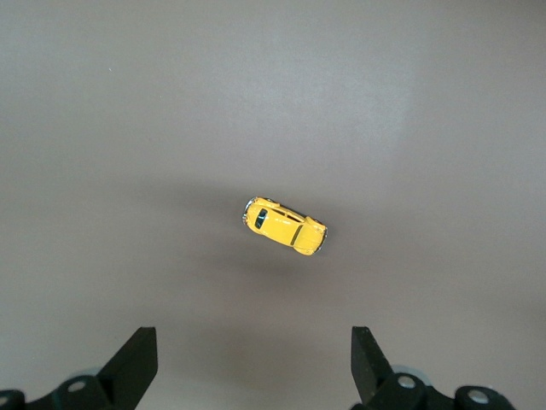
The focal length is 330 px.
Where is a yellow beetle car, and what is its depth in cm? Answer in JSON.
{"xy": [268, 218], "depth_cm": 40.6}
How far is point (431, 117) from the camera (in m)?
0.409
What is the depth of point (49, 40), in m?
0.406
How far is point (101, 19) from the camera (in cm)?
39.8
